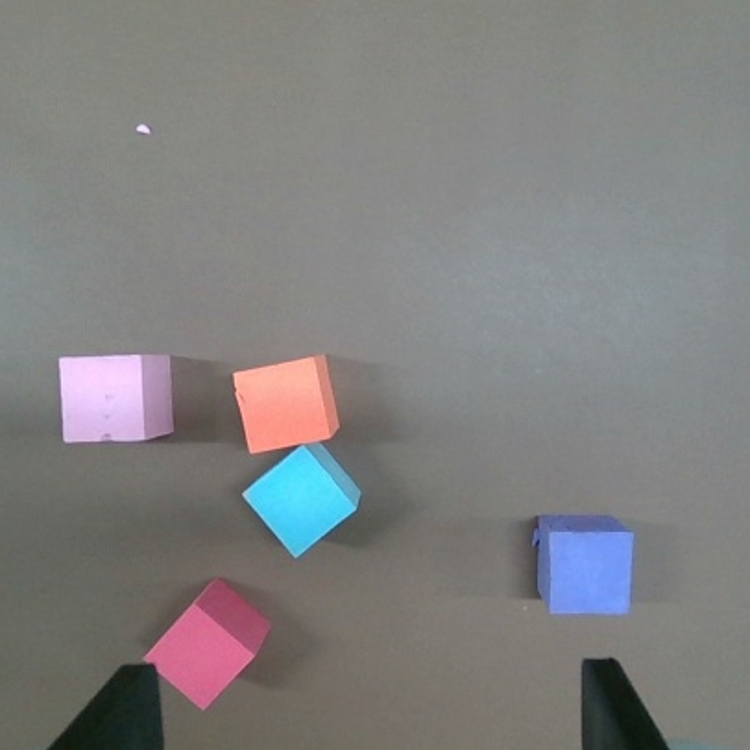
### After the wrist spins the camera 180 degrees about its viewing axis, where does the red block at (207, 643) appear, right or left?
right

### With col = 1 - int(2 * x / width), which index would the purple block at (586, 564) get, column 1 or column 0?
column 0

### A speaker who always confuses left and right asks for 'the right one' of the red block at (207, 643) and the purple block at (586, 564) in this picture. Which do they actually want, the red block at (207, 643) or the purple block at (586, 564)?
the red block

